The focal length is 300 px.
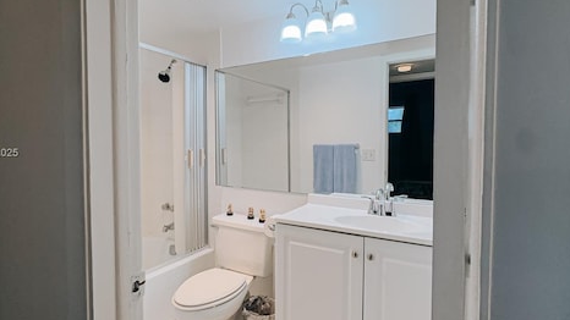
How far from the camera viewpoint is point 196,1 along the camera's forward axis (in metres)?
1.79

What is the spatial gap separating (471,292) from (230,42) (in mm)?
2197

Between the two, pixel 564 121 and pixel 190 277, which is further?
pixel 190 277

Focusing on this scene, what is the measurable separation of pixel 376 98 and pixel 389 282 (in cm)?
104

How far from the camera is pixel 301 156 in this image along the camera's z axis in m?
2.14

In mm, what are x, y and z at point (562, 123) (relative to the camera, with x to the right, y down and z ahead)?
(327, -44, 400)

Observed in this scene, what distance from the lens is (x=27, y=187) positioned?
654 mm

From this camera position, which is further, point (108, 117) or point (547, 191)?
point (108, 117)

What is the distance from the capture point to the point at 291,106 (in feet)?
7.07

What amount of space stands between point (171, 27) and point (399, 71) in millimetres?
1607

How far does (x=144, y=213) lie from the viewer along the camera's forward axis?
2.45 metres

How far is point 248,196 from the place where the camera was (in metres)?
2.31

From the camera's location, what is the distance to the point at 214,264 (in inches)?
95.6

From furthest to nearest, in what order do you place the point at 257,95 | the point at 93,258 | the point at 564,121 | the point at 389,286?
the point at 257,95
the point at 389,286
the point at 93,258
the point at 564,121

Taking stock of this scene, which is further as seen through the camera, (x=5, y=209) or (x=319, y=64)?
(x=319, y=64)

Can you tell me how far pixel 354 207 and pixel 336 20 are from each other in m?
1.13

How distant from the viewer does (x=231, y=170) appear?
240 cm

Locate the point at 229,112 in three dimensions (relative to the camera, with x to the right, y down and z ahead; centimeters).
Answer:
(-46, -38, 239)

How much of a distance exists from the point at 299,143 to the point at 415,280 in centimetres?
109

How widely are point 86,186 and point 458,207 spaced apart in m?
0.71

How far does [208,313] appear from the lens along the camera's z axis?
5.36 feet

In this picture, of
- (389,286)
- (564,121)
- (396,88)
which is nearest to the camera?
(564,121)

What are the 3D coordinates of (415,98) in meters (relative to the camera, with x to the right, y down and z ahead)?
(0.72, -0.35, 1.79)
